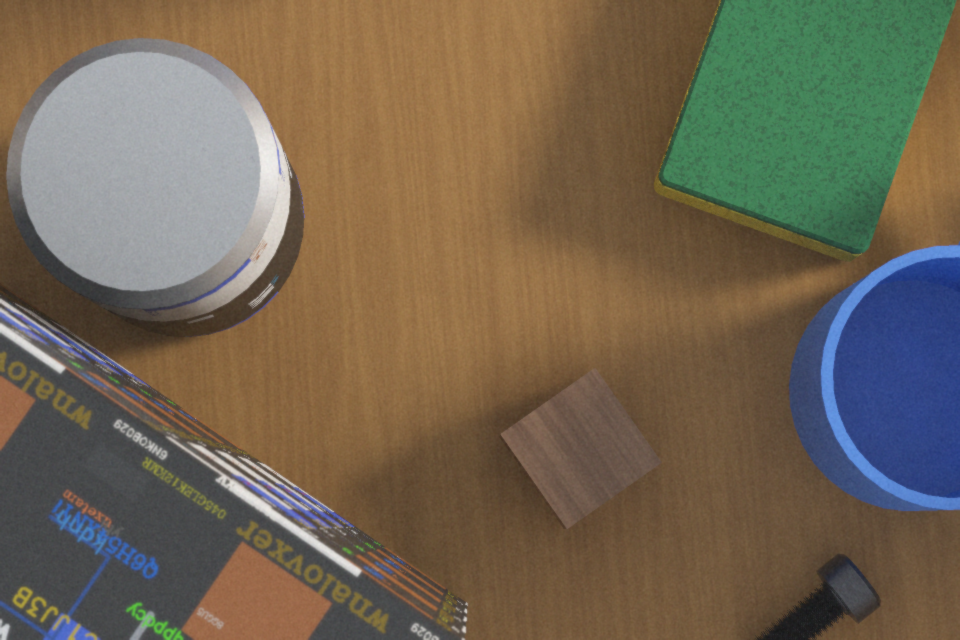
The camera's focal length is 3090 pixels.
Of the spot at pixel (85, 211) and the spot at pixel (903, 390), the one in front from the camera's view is the spot at pixel (85, 211).
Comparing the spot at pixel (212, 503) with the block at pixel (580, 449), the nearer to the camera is the spot at pixel (212, 503).
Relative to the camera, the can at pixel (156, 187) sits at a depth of 746 millimetres.
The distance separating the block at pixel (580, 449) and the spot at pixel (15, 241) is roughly 171 millimetres.
